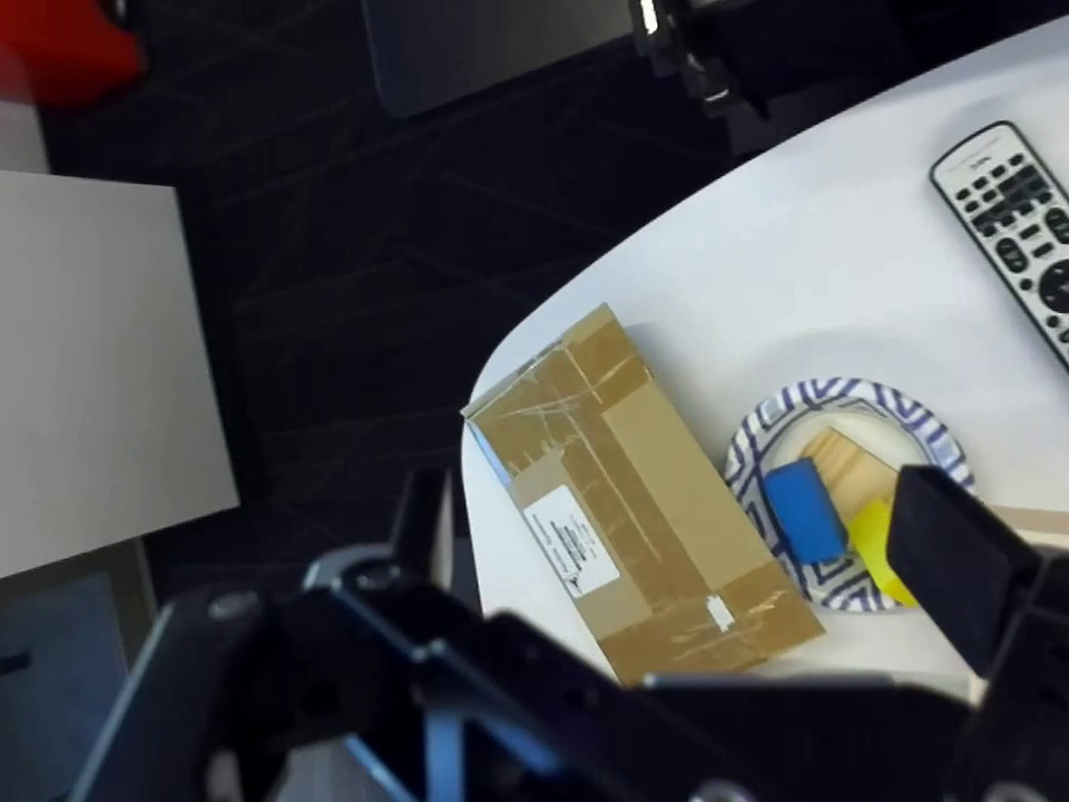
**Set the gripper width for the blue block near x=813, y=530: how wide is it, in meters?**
0.035 meters.

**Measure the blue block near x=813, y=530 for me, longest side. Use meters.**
0.066 meters.

